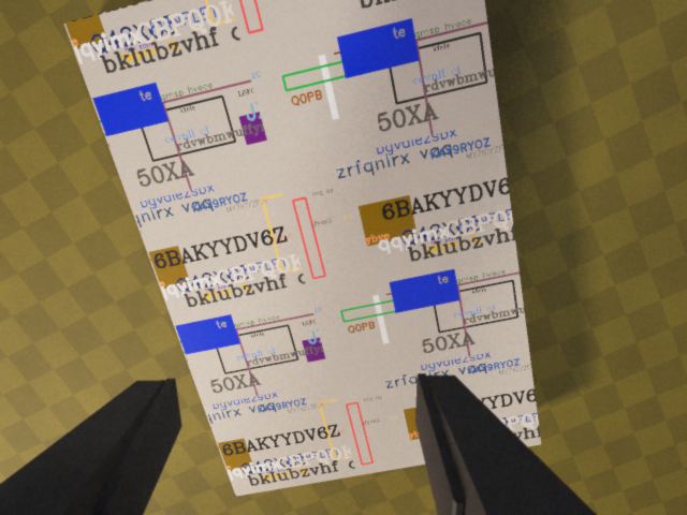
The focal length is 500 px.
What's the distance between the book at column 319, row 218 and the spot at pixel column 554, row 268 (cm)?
10.8 centimeters.
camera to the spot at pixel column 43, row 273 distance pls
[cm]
22.8 centimeters.
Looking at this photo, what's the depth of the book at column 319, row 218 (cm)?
19.7 centimeters.
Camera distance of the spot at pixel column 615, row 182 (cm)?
21.0 centimeters.
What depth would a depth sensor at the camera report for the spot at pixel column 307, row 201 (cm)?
19.5 centimeters.
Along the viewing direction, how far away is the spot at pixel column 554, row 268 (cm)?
22.2 centimeters.
